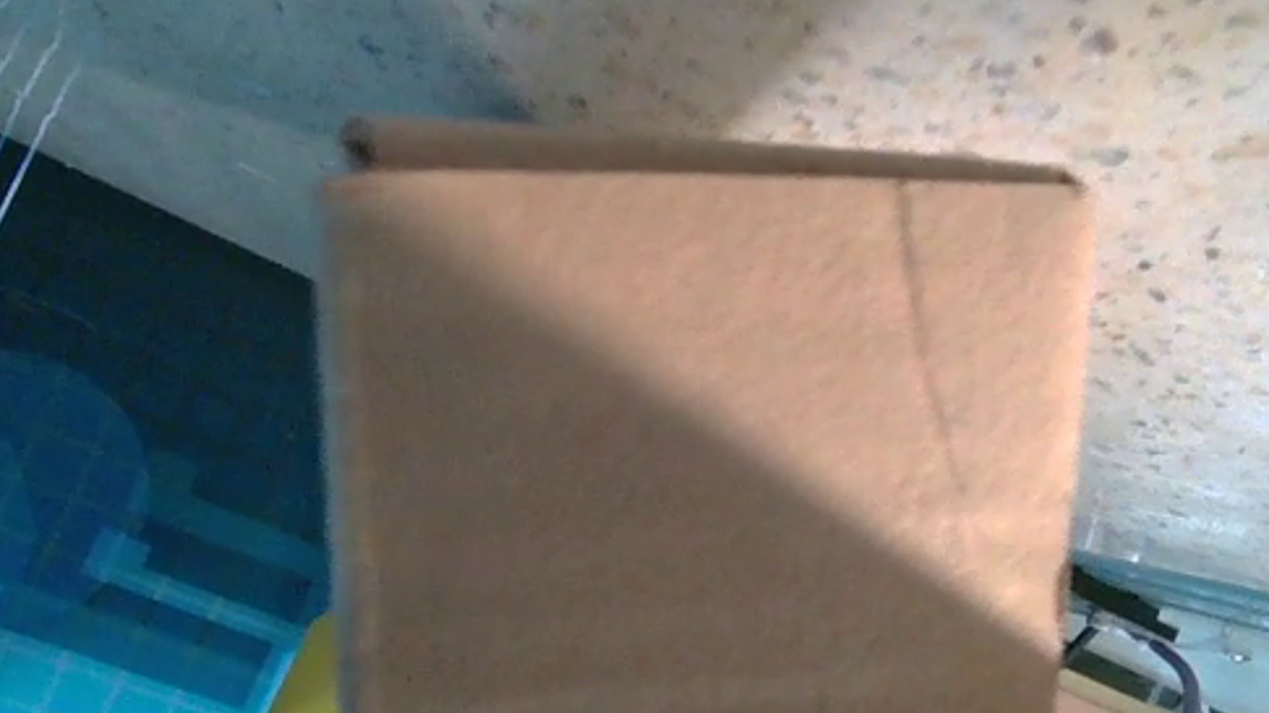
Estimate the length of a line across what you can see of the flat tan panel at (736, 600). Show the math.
Actual size ≈ 4.2 cm
Opposite edges: (336, 588), (1059, 610)
Apparent size = √((1059 − 336)² + (610 − 588)²) = 723 px
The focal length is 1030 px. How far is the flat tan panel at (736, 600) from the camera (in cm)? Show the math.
Distance from the camera = focal length × actual size / apparent size = 1030 × 4.2 / 723 = 6.0 cm
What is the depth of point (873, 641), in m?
0.06
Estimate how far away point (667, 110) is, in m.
0.13
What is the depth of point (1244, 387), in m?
0.14
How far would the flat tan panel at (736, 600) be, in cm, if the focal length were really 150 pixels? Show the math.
Distance from the camera = focal length × actual size / apparent size = 150 × 4.2 / 723 = 0.9 cm
